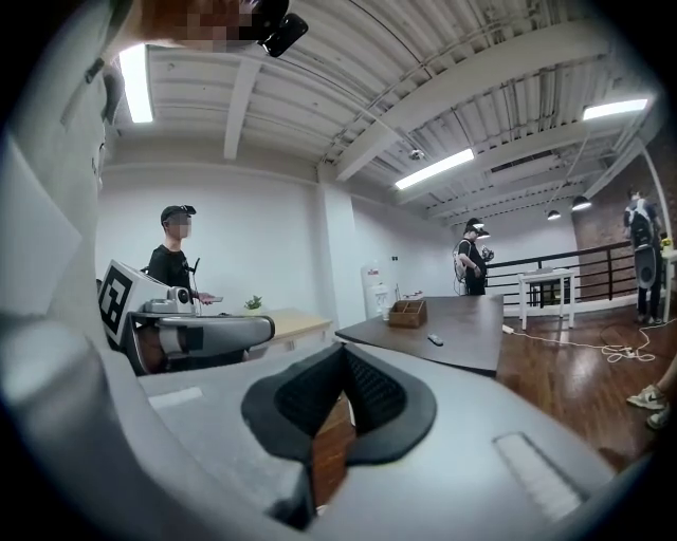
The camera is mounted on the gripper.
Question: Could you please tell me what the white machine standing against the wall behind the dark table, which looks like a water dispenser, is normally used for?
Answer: A water dispenser is normally used for serving drinking water.

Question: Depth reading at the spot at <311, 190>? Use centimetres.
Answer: 243 cm

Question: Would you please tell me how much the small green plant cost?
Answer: I'm sorry, but the plant's price can't be told from this photo.

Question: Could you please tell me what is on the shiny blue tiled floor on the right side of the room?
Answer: The floor there is actually brown and looks like wood rather than blue tile, and a white cable is lying on it.

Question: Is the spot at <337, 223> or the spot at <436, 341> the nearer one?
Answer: the spot at <436, 341>

